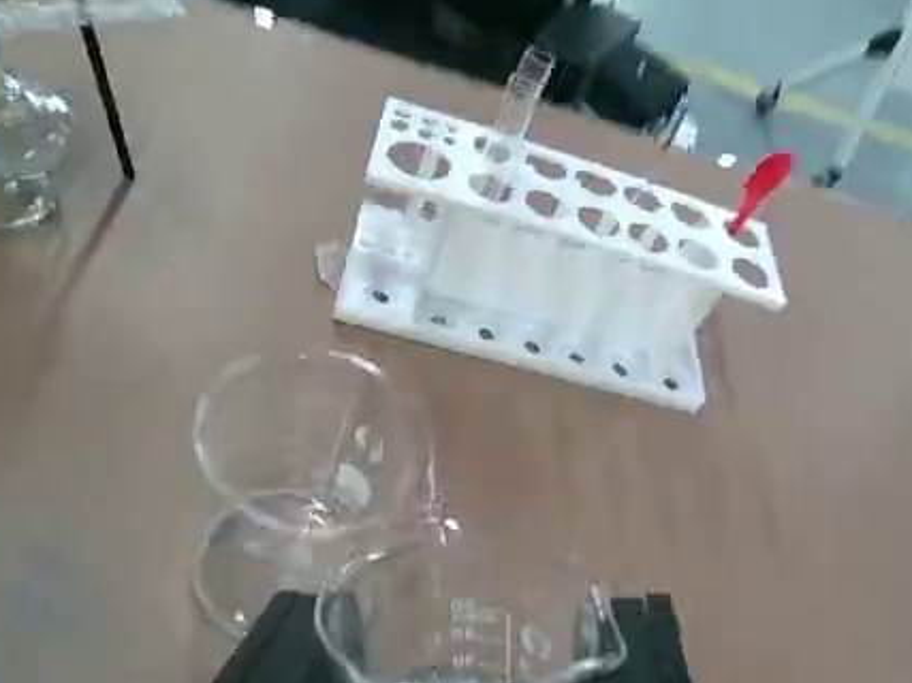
Q1. How wide is the white test-tube rack where the fingers would close on it?
A1. ~117 millimeters

